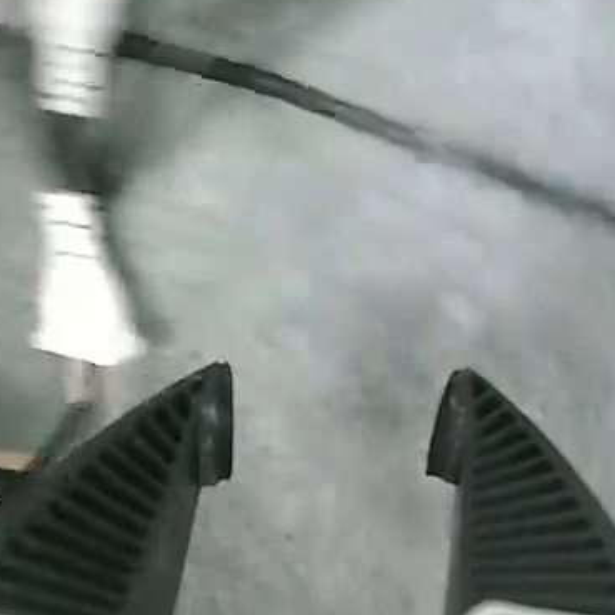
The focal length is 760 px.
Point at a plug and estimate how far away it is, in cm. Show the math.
Position in the image: (84, 297)
Edge pixels: (86, 361), (94, 197)
Size in pixels = sqrt((94 - 86)**2 + (361 - 197)**2) = 164 px
True size ~ 4.5 cm
Depth = focal length * true size / size in pixels = 760 * 4.5 / 164 = 20.9 cm
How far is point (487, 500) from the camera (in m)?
0.097
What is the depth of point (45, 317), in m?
0.196
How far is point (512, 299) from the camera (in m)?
0.206
